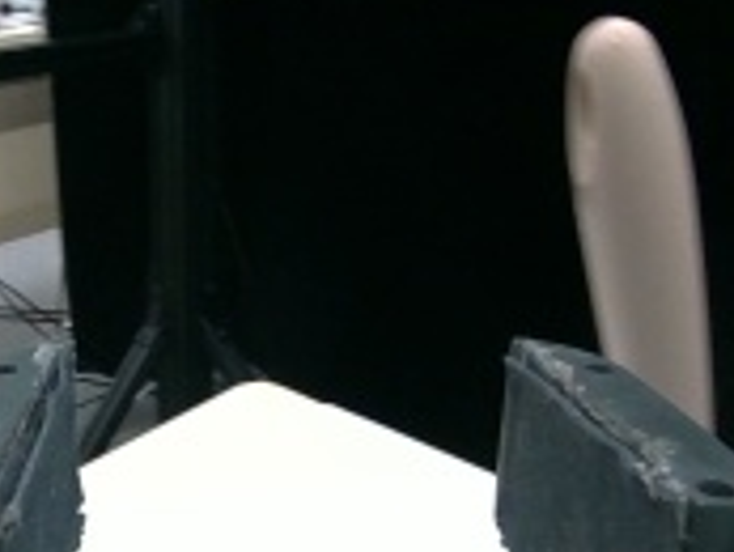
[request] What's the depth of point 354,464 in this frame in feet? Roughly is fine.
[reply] ~2 ft
